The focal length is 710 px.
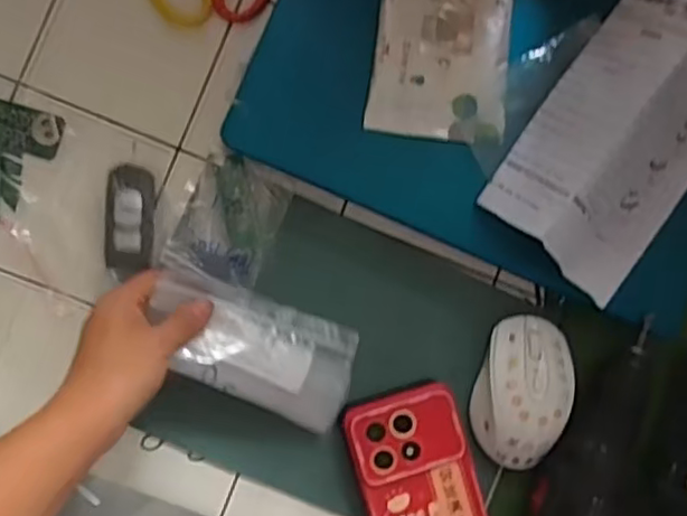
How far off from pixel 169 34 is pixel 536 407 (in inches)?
13.78

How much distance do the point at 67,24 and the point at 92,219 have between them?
13.3cm

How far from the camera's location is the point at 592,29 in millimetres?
487

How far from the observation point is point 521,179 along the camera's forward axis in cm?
46.6

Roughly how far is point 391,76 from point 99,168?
7.96 inches

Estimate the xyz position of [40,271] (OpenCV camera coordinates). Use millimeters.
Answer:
(-198, 9, 464)

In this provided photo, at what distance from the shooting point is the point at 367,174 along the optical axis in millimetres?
493

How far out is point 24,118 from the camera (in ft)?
1.54

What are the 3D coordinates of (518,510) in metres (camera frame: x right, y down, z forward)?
(0.119, 0.172, 0.482)

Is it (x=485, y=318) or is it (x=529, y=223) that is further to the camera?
(x=485, y=318)

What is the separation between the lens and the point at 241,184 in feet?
1.58

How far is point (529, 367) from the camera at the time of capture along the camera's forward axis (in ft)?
1.55

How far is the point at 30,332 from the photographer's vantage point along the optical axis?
463 mm

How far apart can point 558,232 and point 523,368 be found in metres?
0.09

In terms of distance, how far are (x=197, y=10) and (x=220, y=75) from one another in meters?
0.05

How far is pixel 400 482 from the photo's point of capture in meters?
0.47

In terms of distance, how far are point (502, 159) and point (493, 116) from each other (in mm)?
29

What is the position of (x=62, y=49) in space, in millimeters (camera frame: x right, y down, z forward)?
(-188, -139, 478)

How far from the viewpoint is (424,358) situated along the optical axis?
504 millimetres
